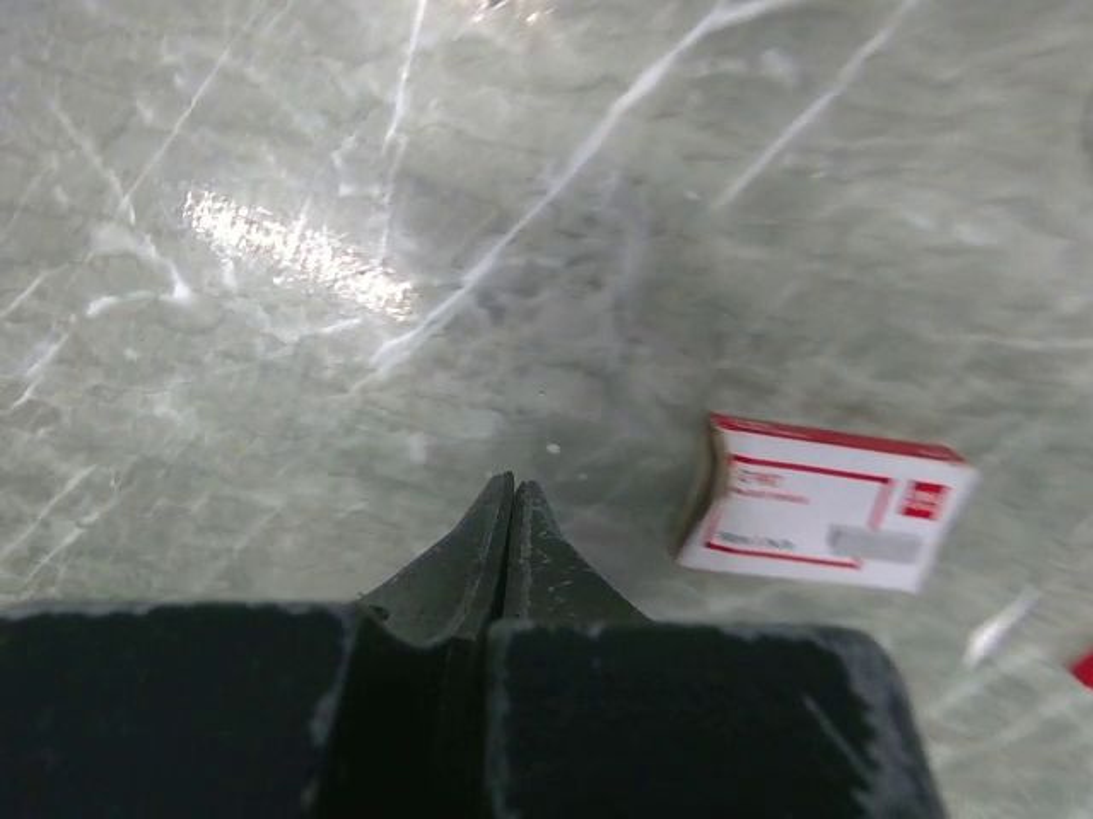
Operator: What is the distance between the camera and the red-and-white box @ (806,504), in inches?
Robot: About 6.5 inches.
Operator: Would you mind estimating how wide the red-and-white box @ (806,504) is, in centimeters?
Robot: About 4.0 centimeters.
